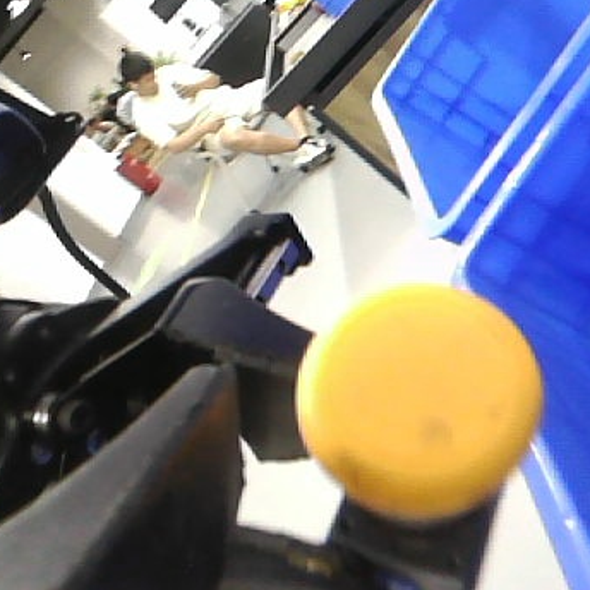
**Question:** From where this photo was taken, how far away is the yellow button near (421, 397)? Round it.
**Answer:** 5 in.

